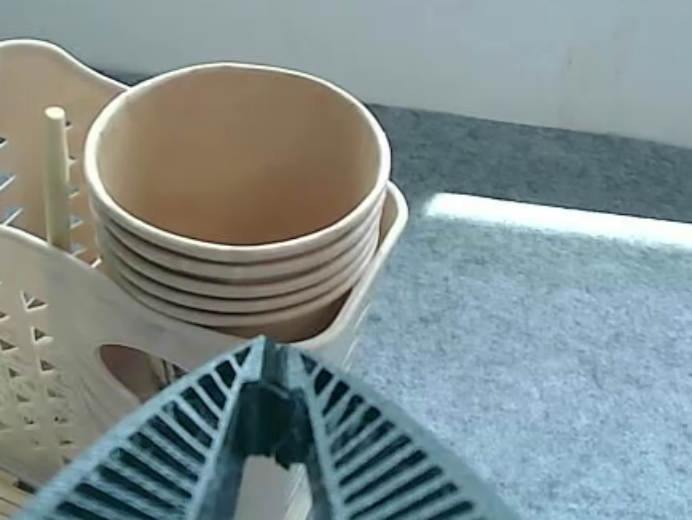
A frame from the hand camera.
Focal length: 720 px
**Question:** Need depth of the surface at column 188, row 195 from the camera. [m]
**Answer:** 0.214 m

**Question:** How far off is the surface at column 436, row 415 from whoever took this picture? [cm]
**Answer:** 34.7 cm

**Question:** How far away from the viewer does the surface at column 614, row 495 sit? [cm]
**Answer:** 33.5 cm

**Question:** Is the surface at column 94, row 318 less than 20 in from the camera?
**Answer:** yes

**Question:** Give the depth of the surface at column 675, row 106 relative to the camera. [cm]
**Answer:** 53.6 cm

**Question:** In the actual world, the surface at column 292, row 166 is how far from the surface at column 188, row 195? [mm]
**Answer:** 33 mm

